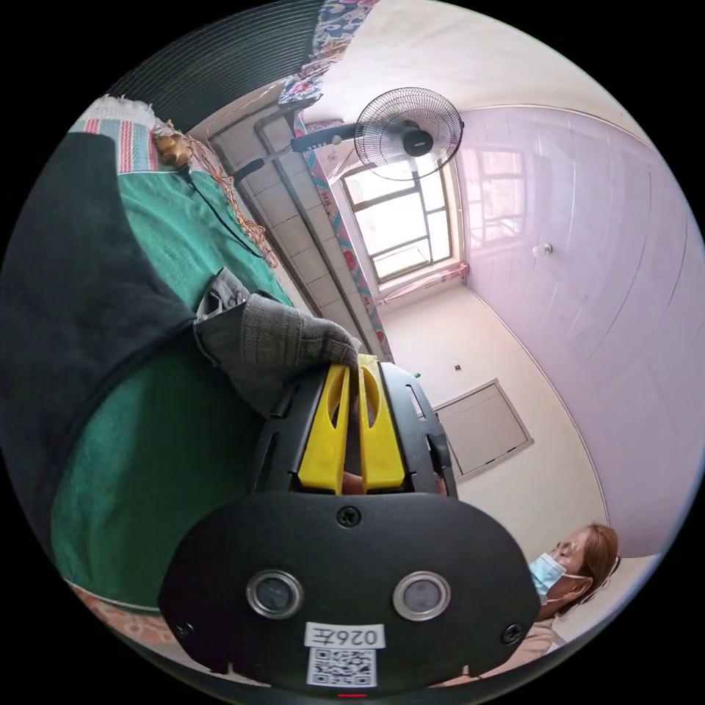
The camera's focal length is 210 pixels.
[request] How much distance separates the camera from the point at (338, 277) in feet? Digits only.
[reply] 6.2
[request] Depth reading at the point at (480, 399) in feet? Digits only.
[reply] 12.0
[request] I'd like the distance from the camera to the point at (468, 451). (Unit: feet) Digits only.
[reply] 10.6
